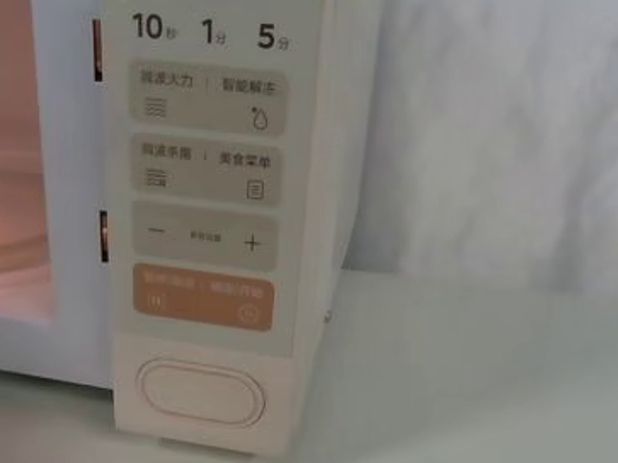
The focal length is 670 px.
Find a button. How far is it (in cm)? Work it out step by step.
Location: (179, 388)
Opposite edges: (139, 382), (265, 402)
Size in pixels = √((265 − 139)² + (402 − 382)²) = 128 px
Actual size ≈ 5.6 cm
Distance from the camera = focal length × actual size / size in pixels = 670 × 5.6 / 128 = 29.3 cm
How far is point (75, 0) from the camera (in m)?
0.234
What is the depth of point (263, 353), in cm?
27.8
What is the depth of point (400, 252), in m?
0.616
